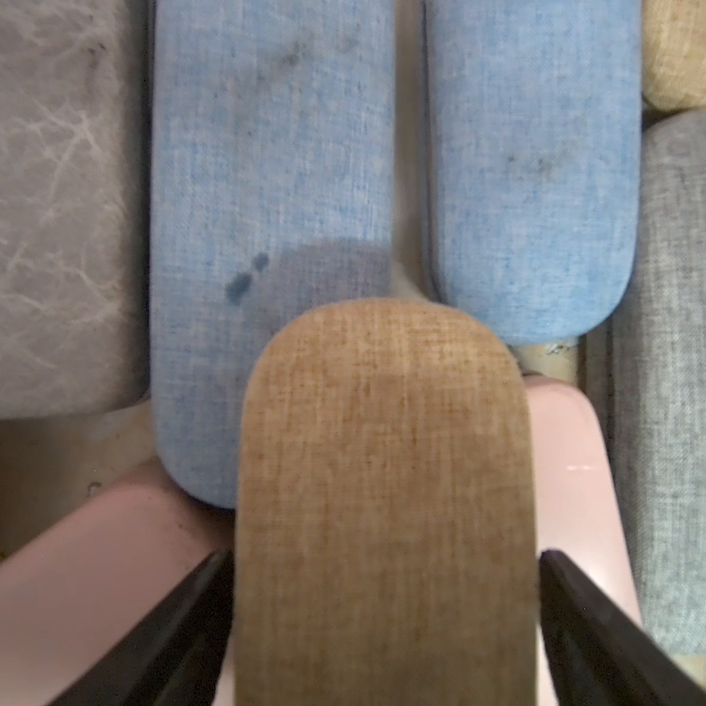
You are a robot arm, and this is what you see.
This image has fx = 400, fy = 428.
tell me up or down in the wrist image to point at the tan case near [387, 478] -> up
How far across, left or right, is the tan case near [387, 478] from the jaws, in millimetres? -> 1 right
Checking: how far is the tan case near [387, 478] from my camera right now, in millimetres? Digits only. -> 68
